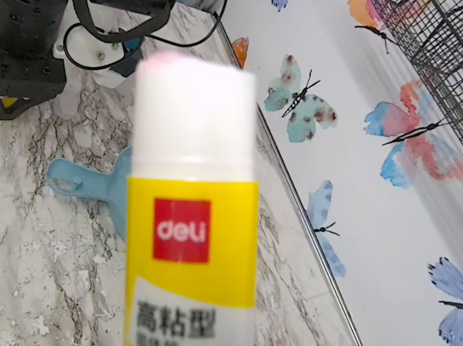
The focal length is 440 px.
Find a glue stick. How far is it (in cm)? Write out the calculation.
Location: (192, 251)
Edge pixels: (125, 305), (252, 309)
Apparent size = sqrt((252 - 125)^2 + (309 - 305)^2) = 127 px
Actual size ≈ 2.0 cm
Depth = focal length * actual size / apparent size = 440 * 2.0 / 127 = 6.9 cm
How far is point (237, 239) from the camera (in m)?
0.07
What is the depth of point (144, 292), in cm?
6.8
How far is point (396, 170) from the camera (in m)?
0.62
